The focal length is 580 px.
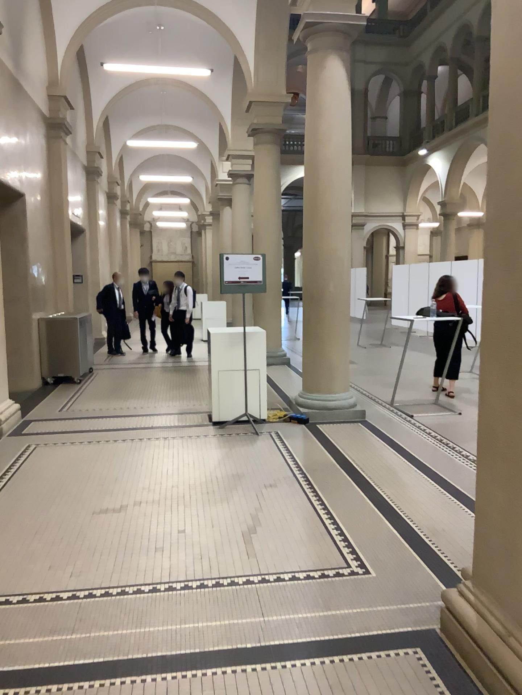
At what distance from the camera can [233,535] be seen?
3484 mm

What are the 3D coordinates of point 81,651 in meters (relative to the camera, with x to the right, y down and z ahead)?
(-0.74, 1.30, 2.42)

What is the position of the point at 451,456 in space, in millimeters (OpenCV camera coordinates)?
(1612, 980, 4871)

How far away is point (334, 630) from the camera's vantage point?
8.37 feet

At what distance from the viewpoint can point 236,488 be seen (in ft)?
14.0

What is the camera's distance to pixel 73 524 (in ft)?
12.0

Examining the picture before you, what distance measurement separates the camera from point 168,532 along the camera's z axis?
11.6ft

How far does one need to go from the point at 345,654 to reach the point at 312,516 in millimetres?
1364

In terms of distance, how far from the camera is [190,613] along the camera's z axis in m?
2.68

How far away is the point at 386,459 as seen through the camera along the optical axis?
4.86 m

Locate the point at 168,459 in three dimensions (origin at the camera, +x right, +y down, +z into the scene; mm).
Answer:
(-782, 1020, 4953)

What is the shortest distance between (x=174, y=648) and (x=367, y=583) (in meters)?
1.02

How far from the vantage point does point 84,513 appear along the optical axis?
3.81 metres

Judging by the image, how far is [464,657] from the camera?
2.31 meters

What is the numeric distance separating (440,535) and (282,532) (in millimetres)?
943
